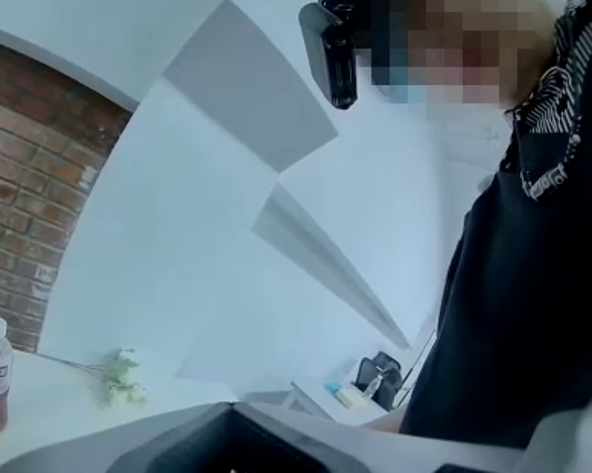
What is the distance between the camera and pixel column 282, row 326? 41.7 inches.
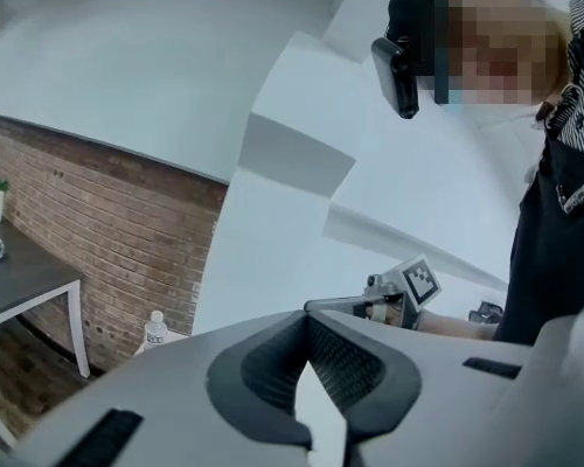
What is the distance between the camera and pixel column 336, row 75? 18.3 inches.
